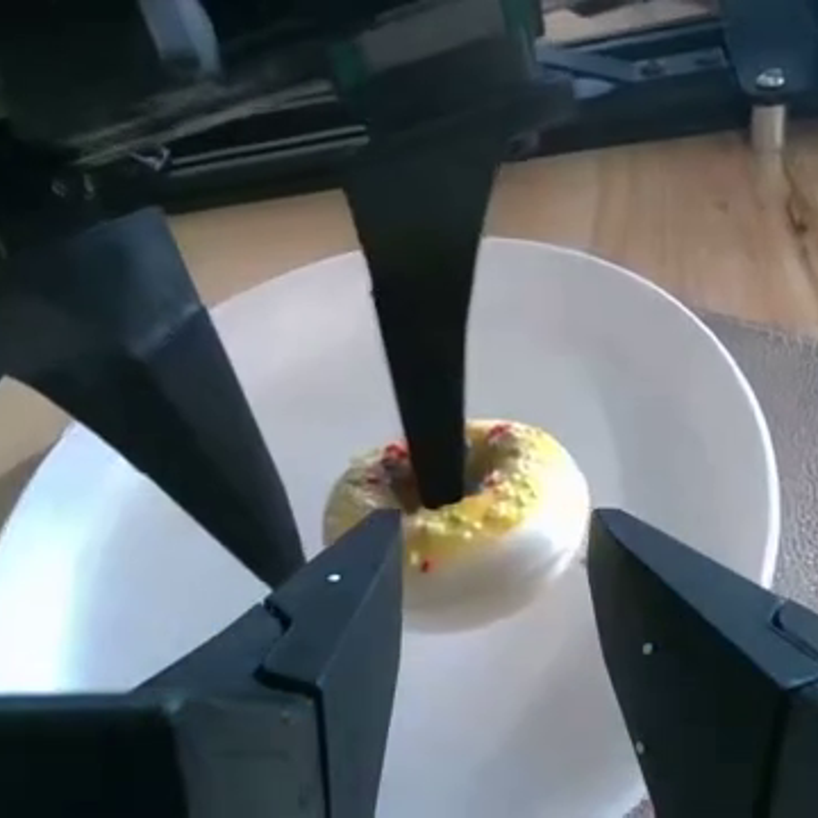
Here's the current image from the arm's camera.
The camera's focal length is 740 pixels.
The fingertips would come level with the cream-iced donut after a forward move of 13 mm.
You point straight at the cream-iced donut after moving 1 mm left and 9 mm down.
